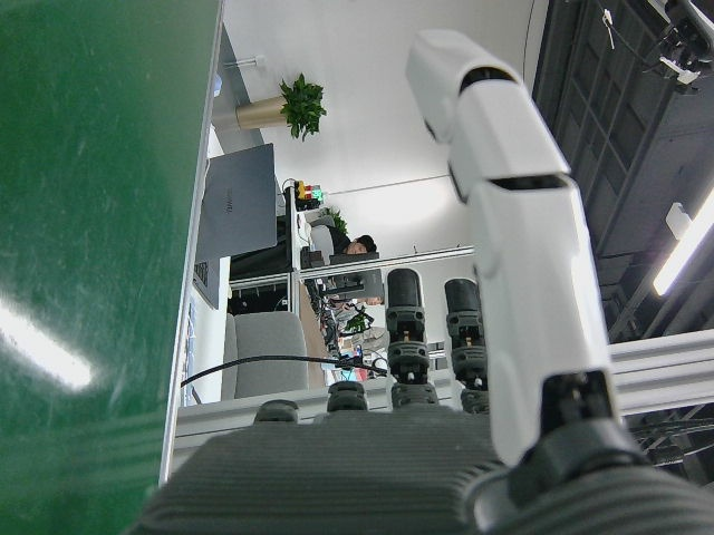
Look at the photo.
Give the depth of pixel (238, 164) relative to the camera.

Measured from the camera, pixel (238, 164) is 1.287m away.

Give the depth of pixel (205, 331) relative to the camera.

Measured from the camera, pixel (205, 331) is 1.229m away.

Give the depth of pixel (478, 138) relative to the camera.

Measured from the camera, pixel (478, 138) is 0.102m away.

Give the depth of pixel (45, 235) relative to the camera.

Measured from the camera, pixel (45, 235) is 0.242m away.

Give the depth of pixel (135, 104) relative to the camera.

Measured from the camera, pixel (135, 104) is 0.368m away.

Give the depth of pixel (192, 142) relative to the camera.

Measured from the camera, pixel (192, 142) is 0.496m away.

